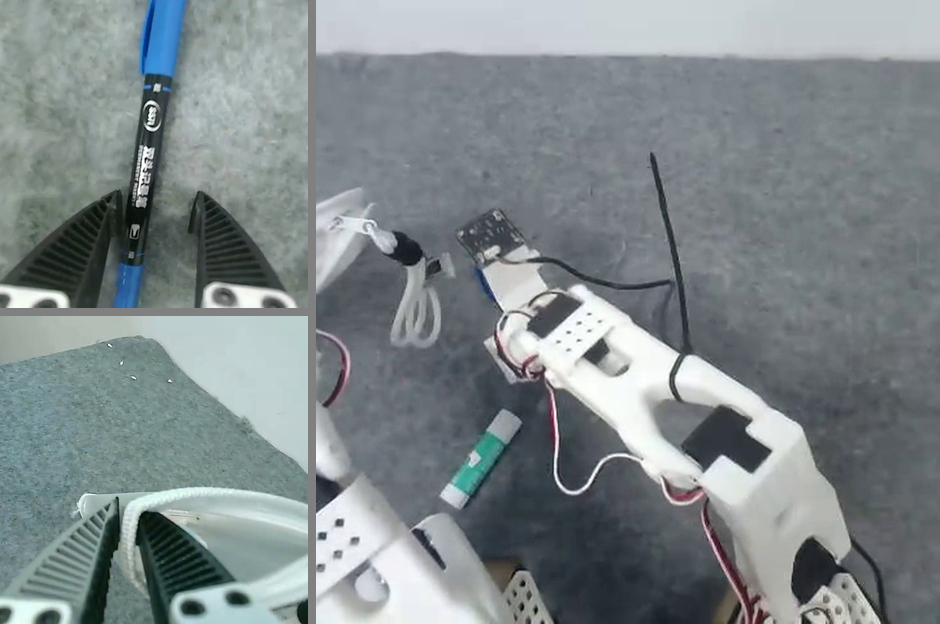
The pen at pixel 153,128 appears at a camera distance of 11.5 centimeters.
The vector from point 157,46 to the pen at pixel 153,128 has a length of 3.1 centimeters.
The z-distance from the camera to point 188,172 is 12.4 centimeters.
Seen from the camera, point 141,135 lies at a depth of 11.6 centimeters.
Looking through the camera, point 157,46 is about 11.1 centimeters away.
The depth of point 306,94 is 12.0 centimeters.
